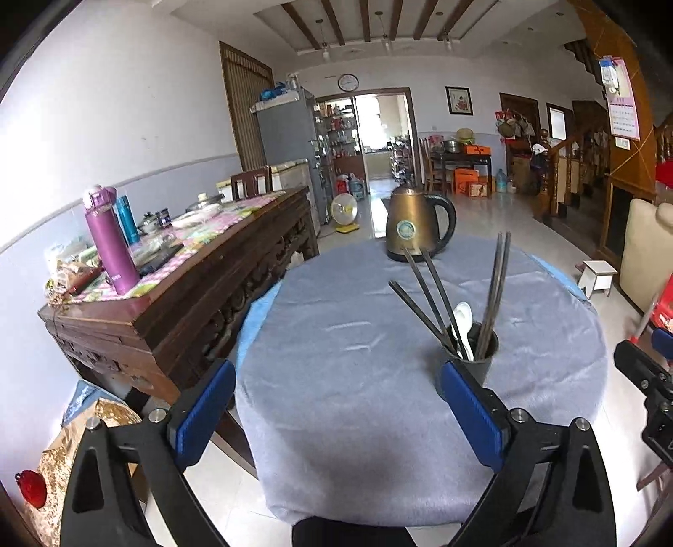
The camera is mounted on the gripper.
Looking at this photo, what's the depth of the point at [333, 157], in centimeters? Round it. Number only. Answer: 428
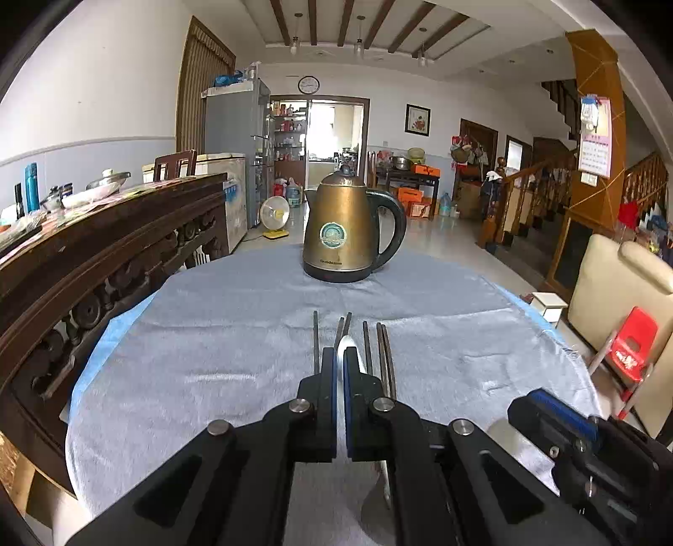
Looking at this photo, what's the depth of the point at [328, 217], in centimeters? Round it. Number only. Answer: 48
